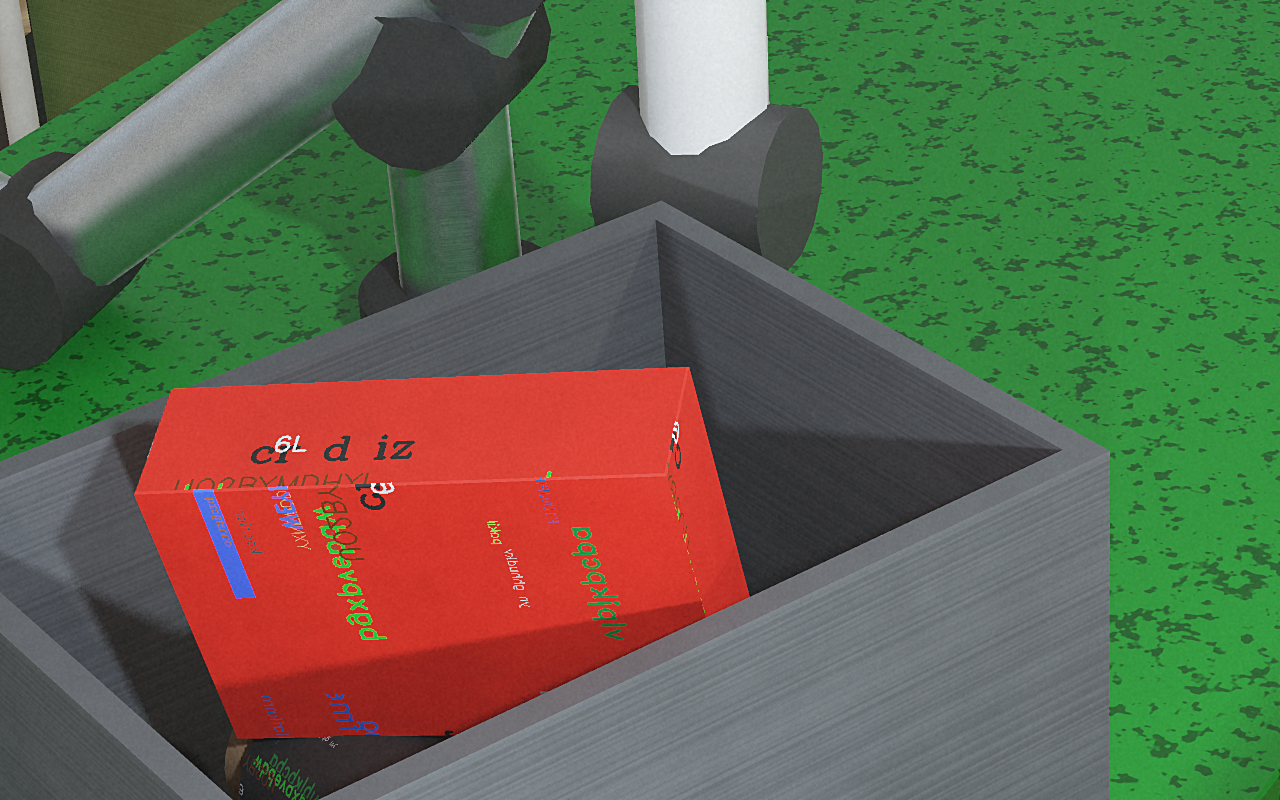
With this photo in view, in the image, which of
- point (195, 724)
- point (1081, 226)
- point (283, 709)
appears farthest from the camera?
point (1081, 226)

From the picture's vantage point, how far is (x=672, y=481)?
130.6 cm

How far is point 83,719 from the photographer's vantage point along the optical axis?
1298 mm

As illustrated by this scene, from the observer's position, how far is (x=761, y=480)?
1.606 metres

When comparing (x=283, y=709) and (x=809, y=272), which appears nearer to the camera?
(x=283, y=709)

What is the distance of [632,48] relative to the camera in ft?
7.519

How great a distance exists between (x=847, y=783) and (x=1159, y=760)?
257 millimetres

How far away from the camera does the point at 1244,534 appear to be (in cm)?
174.7

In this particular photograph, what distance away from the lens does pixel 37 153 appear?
2213mm

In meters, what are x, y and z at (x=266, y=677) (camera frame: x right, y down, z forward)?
(-0.150, 0.112, 1.416)

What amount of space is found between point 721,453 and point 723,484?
17 millimetres

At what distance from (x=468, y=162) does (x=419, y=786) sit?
0.694m

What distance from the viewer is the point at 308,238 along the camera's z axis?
2.088 meters

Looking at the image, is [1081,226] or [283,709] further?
[1081,226]

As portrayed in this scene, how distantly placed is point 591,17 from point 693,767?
3.566 feet

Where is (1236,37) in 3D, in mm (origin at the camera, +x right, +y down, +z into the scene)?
(381, -231, 2247)

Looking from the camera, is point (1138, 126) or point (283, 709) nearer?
point (283, 709)

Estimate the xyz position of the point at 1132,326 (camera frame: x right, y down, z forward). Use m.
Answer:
(0.270, -0.040, 1.934)

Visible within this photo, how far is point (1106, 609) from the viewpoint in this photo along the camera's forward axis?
1.440m

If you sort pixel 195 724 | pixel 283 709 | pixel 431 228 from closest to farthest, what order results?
pixel 283 709 < pixel 195 724 < pixel 431 228

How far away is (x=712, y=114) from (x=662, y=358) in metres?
0.120

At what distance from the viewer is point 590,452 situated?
4.312 feet

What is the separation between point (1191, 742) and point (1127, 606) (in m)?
0.114
